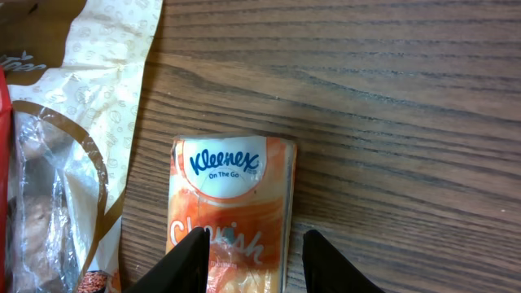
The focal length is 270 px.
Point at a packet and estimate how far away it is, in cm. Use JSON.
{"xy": [230, 194], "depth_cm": 10.6}
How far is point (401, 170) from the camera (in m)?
0.117
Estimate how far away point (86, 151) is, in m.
0.132
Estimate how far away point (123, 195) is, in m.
0.147
